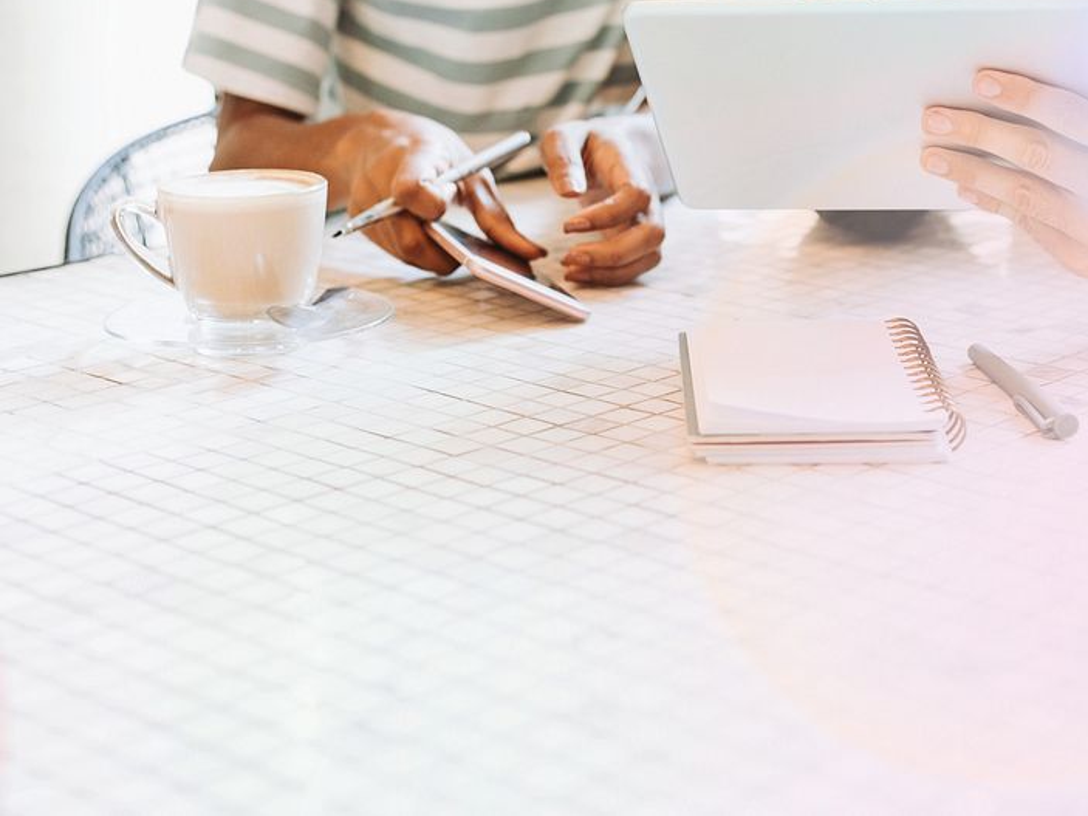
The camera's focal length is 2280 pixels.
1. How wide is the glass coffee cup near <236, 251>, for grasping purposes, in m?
about 0.101m
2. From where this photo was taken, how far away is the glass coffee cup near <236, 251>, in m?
about 1.093m
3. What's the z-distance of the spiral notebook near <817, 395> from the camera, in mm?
about 978mm
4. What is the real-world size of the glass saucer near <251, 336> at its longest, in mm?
about 140mm
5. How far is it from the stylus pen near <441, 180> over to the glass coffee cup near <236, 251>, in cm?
about 14.6cm
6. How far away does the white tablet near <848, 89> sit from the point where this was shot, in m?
about 1.034m
